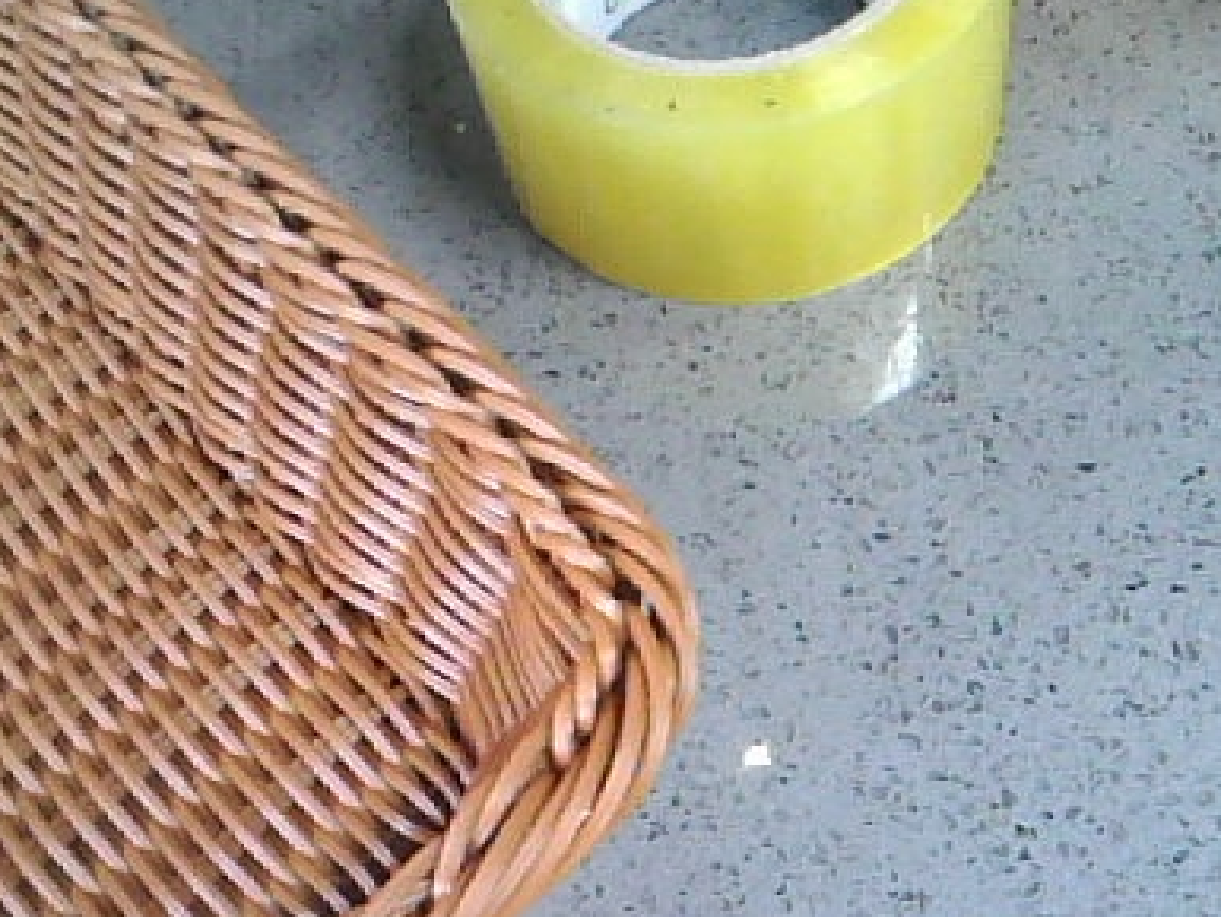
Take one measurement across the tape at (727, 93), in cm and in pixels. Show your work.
Real size ≈ 10.3 cm
Edges: (486, 117), (1003, 117)
Apparent size = 1003 − 486 = 517 px
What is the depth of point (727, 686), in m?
0.28
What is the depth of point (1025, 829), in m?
0.26
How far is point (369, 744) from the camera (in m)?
0.27
